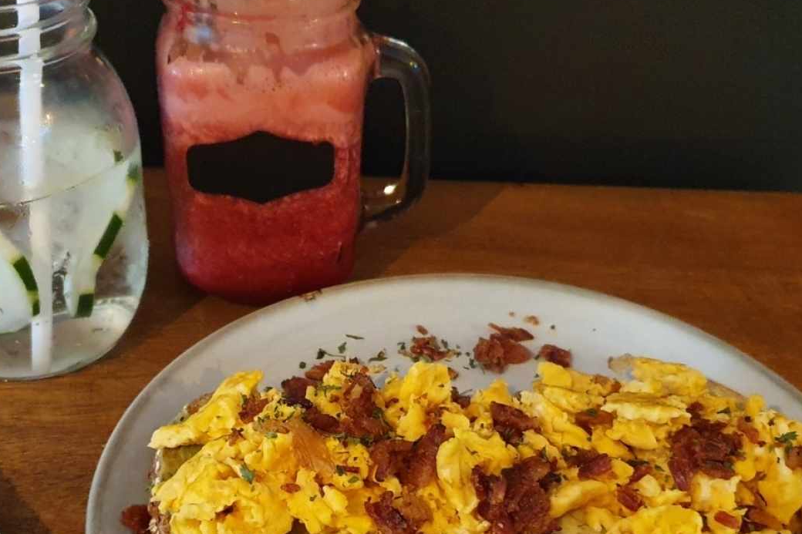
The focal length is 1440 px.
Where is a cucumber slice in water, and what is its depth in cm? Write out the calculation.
Pixel: (102, 236)
Edges: (72, 315), (127, 159)
Apparent size = √((127 - 72)² + (315 - 159)²) = 165 px
True size ≈ 6.0 cm
Depth = focal length · true size / apparent size = 1440 · 6.0 / 165 = 52.4 cm
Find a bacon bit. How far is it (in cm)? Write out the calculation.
Pixel: (702, 450)
Edges: (673, 477), (724, 428)
Apparent size = √((724 - 673)² + (477 - 428)²) = 71 px
True size ≈ 2.3 cm
Depth = focal length · true size / apparent size = 1440 · 2.3 / 71 = 46.6 cm
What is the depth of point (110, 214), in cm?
51.5
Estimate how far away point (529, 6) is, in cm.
63.5
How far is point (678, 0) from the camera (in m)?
0.638
